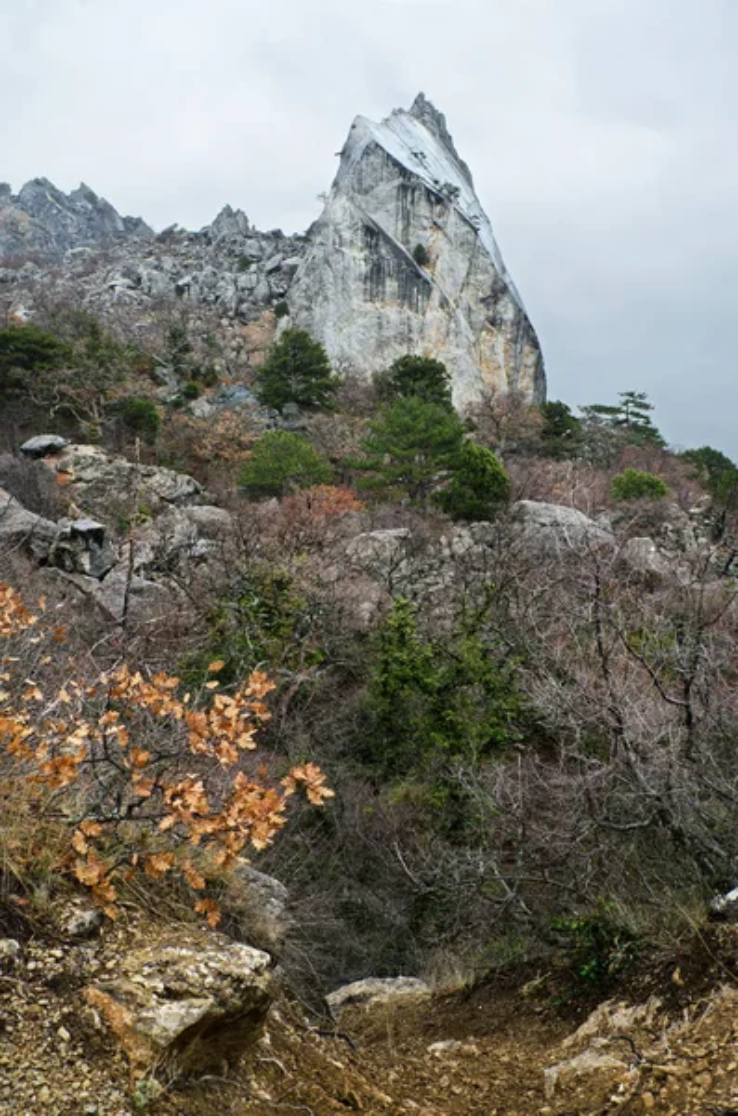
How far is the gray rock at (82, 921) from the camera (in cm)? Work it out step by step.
Edge pixels: (63, 923), (102, 923)
Actual span ≈ 15.2 cm
Apparent span = 102 - 63 = 39 px
Focal length ≈ 750 px
Depth = focal length × actual span / apparent span = 750 × 15.2 / 39 = 292.3 cm
